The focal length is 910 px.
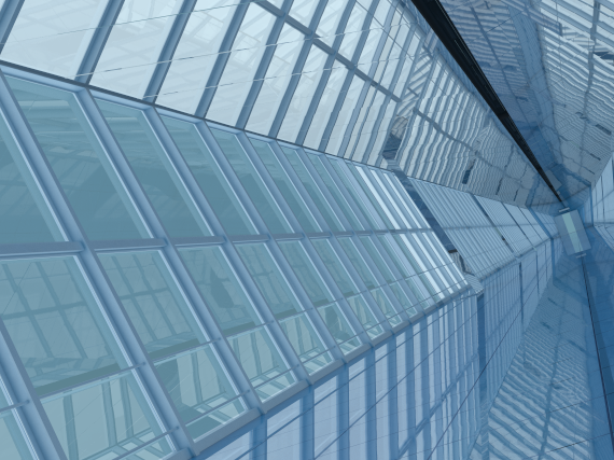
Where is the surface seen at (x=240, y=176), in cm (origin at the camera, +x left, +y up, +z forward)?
(240, 197, 3405)

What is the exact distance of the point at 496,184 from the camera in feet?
164

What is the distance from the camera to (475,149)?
2741 cm

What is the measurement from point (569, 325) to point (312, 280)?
21.6 metres

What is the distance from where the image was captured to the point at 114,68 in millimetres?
11285

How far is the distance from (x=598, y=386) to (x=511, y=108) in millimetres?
14475

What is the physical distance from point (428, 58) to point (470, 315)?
231 inches

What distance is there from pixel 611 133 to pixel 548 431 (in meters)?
39.9

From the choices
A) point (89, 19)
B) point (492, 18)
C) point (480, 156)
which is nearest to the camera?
point (89, 19)

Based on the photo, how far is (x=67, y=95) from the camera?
40.3m

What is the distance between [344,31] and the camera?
10447 millimetres

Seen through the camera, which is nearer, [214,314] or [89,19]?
[89,19]

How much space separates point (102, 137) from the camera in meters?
12.1

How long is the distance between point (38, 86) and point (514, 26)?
32741 mm

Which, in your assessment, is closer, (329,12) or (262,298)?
(329,12)

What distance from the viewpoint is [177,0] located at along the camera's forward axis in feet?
27.9

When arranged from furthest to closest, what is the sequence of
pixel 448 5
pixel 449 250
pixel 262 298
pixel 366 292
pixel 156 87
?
pixel 449 250
pixel 366 292
pixel 262 298
pixel 156 87
pixel 448 5

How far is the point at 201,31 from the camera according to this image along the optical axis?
981 cm

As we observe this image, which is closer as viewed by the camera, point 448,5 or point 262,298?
point 448,5

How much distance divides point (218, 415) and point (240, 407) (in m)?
1.17

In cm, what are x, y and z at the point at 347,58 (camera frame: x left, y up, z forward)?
(-52, 223, 1205)

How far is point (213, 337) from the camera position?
1170 cm

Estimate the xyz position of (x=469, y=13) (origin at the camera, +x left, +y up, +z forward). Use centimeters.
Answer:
(-194, 254, 1068)
